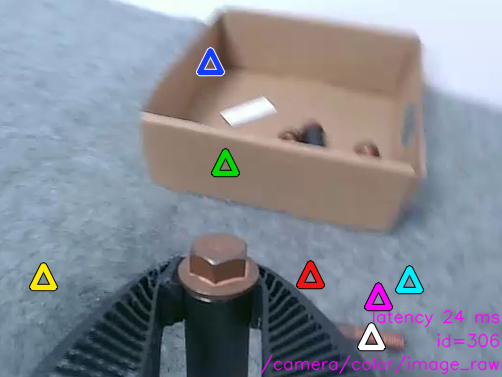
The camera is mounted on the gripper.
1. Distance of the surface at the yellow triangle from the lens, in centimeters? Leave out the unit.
28.0
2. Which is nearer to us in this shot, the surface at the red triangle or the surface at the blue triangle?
surface at the red triangle
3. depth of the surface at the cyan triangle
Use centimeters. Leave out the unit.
29.0
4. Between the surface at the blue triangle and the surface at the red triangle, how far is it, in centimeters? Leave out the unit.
23.6
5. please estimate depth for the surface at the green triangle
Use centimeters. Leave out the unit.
29.7
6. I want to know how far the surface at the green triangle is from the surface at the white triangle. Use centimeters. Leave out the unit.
14.6
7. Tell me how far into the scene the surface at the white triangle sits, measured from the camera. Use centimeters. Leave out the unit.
25.3
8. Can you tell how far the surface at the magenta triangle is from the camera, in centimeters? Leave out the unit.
28.0
